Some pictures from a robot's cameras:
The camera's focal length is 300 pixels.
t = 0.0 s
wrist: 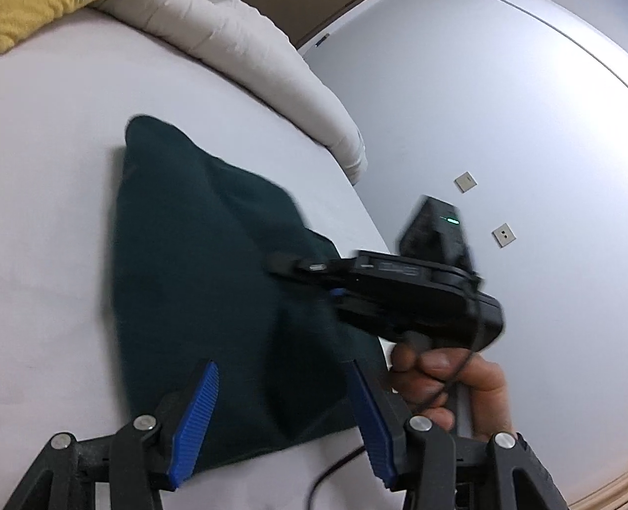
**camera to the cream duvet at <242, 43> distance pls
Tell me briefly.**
Roughly 534 millimetres.

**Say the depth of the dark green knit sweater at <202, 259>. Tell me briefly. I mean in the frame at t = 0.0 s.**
That's 212 millimetres.

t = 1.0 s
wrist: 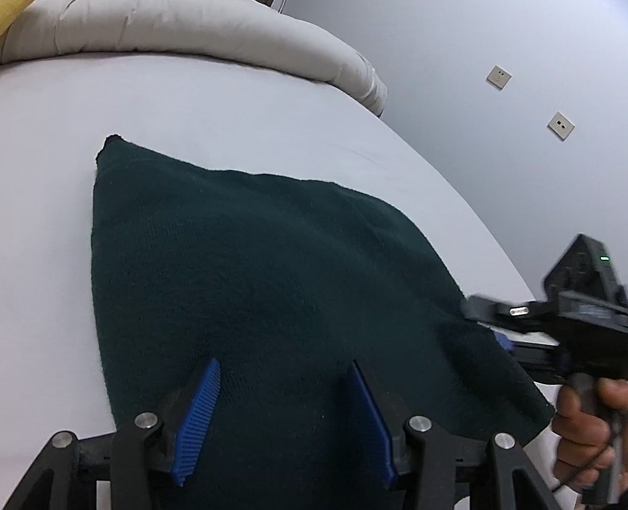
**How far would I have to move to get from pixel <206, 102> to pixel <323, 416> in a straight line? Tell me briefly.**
Around 373 millimetres, point to point.

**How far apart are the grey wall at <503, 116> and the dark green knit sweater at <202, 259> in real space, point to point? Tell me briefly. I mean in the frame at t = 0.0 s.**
Roughly 1717 millimetres.

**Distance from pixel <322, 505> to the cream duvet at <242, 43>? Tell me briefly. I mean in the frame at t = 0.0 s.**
approx 777 millimetres

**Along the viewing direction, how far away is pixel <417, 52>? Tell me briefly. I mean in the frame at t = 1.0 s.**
I'd estimate 1198 millimetres.

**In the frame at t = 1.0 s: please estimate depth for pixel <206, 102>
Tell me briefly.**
I'd say 338 millimetres.

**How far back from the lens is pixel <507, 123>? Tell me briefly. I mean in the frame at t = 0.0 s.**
Close to 1257 millimetres.

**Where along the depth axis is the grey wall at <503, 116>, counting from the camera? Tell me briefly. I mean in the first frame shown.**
About 1273 millimetres from the camera.

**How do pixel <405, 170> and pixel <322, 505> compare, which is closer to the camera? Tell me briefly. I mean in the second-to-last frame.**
Pixel <322, 505> sits closer.

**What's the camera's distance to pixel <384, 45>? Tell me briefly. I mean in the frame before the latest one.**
Its depth is about 1832 millimetres.

